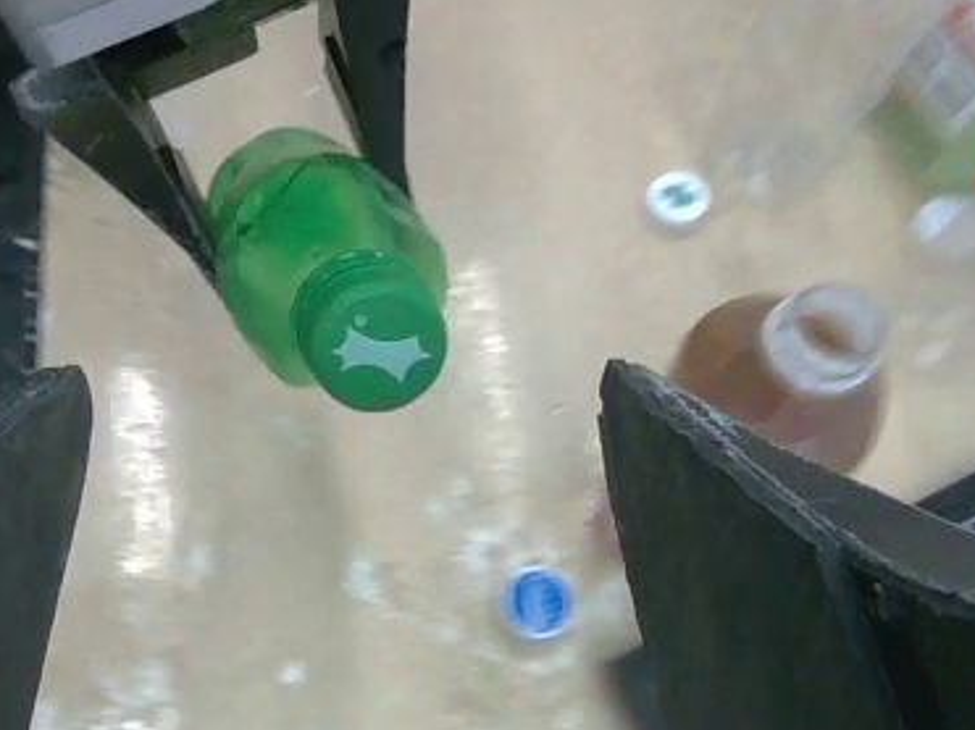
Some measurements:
Q: How far is the round blue plastic cap near column 537, row 602 located from the green bottle near column 327, row 261? Roughly is fine. Spell it out.
A: two hundred forty-four millimetres
Q: Tell me if the round blue plastic cap near column 537, row 602 is wider than 40 millimetres.
A: nope
Q: What's the depth of the green bottle near column 327, row 261 in this frame? Roughly is fine. Spell it out.
A: two hundred twenty-seven millimetres
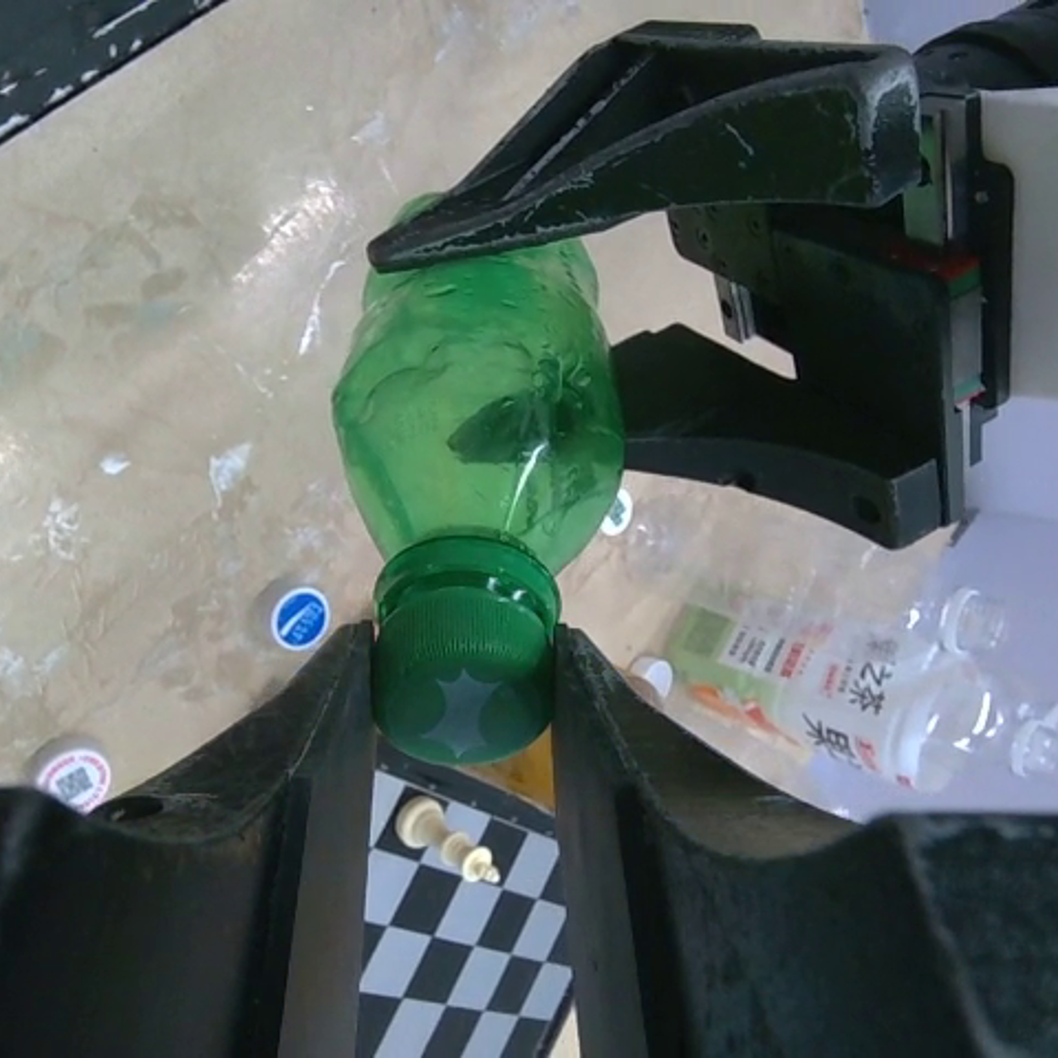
Q: How far is the green bottle near column 479, row 419 located from the white cap near column 655, row 671? Roughly is fine. Spell it out.
A: four hundred thirty-seven millimetres
Q: Tell me if the green cap near column 468, row 607 is wider than 52 millimetres.
A: nope
Q: What's the depth of the green bottle near column 479, row 419 in this frame? Roughly is fine. Spell it out.
A: one hundred fifty-eight millimetres
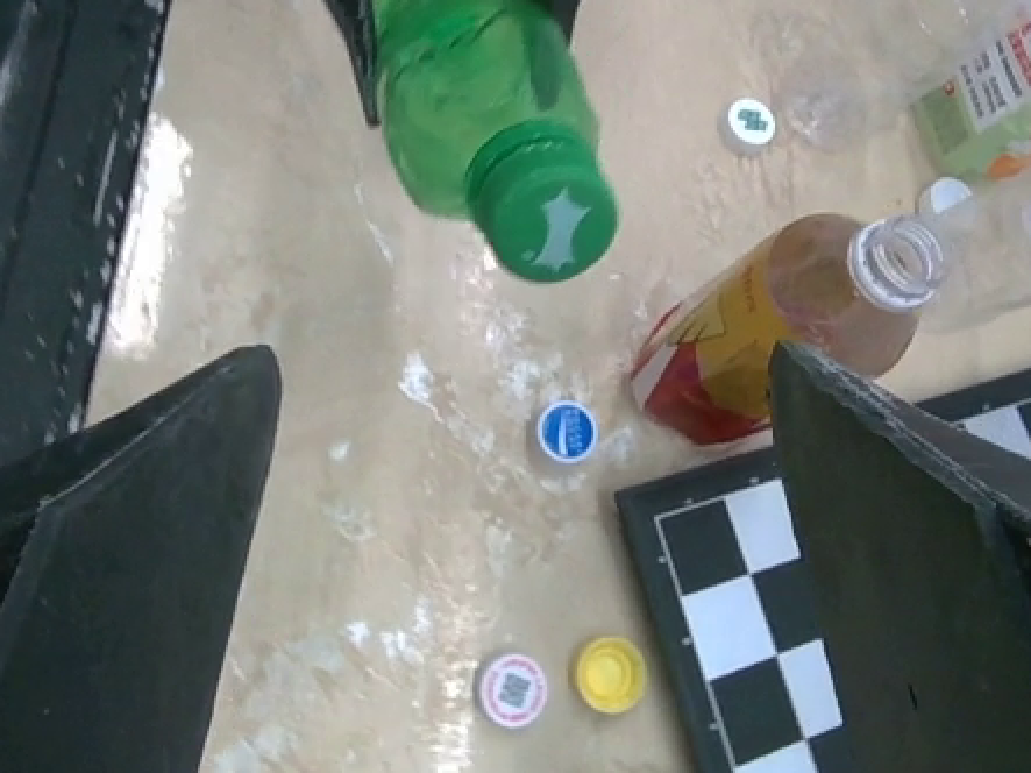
Q: How far is the white cap near column 508, row 685 located from the green cap near column 541, row 194? Roughly is fine. Spell it out.
A: two hundred seventy-one millimetres
Q: What's the depth of the white cap near column 508, row 685 in this frame? Roughly is fine. Spell it out.
A: three hundred eighty-two millimetres
